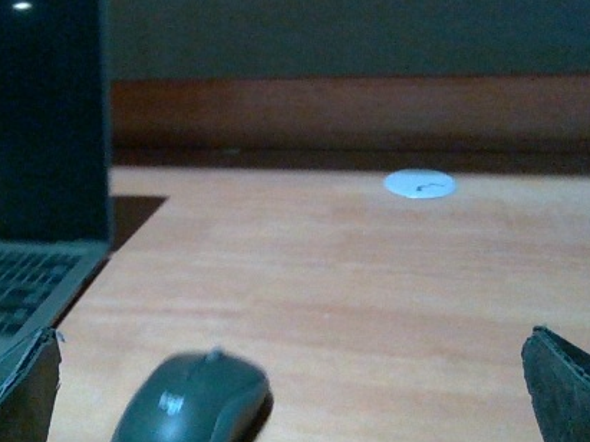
depth of the spot at pixel column 228, row 224 = 0.50 m
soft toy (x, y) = Soft toy not visible
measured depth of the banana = No banana in view
closer to camera (the mouse vs the spot at pixel column 161, row 234) = The mouse
